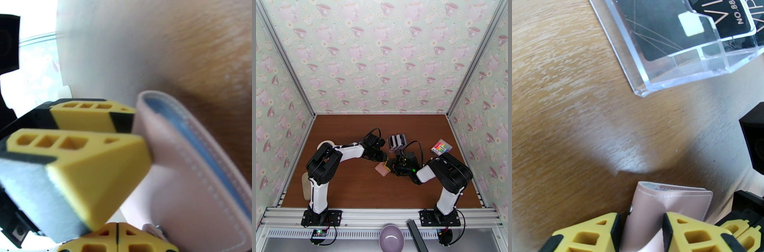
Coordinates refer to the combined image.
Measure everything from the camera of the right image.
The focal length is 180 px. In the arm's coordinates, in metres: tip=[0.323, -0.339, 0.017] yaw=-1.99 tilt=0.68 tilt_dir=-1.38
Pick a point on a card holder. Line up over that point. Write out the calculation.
Card holder: pixel (672, 201)
Where the gripper would land: (649, 216)
Offset right in the image: about 0.008 m
Offset up in the image: about 0.012 m
Image right, in the arm's axes = (cos(yaw), sin(yaw)) = (cos(-1.99), sin(-1.99)) = (-0.407, -0.913)
Image up, in the arm's axes = (-sin(yaw), cos(yaw)) = (0.913, -0.407)
Move = offset right * image right + offset up * image up = 0.008 * (-0.407, -0.913) + 0.012 * (0.913, -0.407) = (0.008, -0.012) m
Goal = tip + move = (0.323, -0.339) + (0.008, -0.012) = (0.331, -0.351) m
Distance to move = sqrt(0.008^2 + (-0.012)^2) = 0.014 m
Lined up before the move (within 0.02 m)? 0.014 < 0.02, so yes
